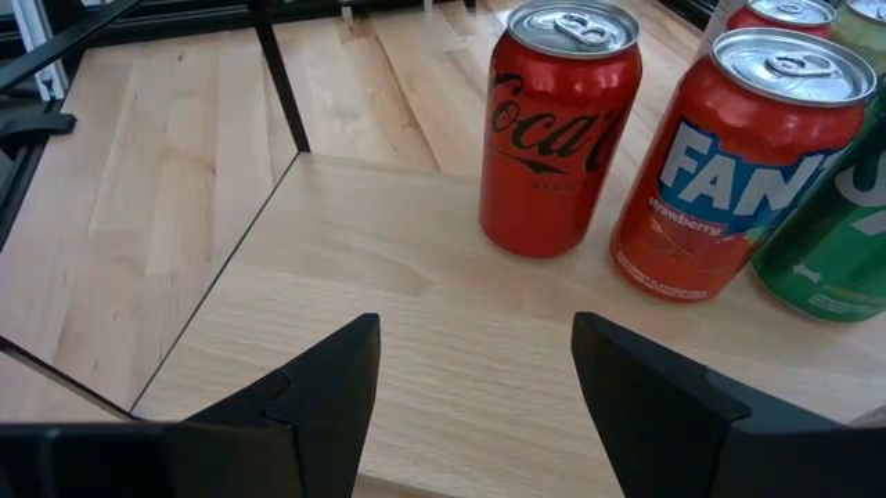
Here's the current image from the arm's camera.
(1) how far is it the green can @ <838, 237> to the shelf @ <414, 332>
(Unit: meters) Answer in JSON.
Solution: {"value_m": 0.200}
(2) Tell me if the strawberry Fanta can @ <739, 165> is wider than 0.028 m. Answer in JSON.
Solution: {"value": true}
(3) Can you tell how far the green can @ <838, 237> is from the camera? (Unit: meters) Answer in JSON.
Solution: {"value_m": 0.200}
